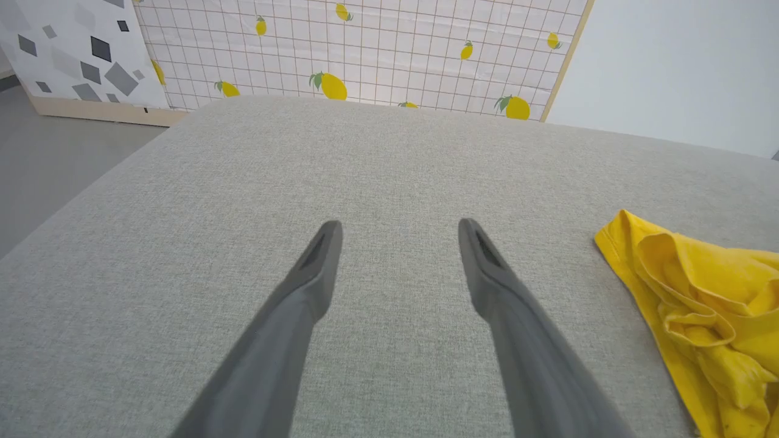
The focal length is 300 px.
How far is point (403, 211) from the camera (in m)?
0.26
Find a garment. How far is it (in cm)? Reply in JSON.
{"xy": [702, 285], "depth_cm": 17.6}
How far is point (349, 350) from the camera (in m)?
0.18
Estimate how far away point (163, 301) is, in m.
0.19
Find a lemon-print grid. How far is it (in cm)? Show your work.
Location: (391, 50)
Edge pixels: (154, 59), (563, 59)
Apparent size = 563 - 154 = 409 px
Real size ≈ 123.9 cm
Distance from the camera = focal length · real size / apparent size = 300 · 123.9 / 409 = 90.9 cm
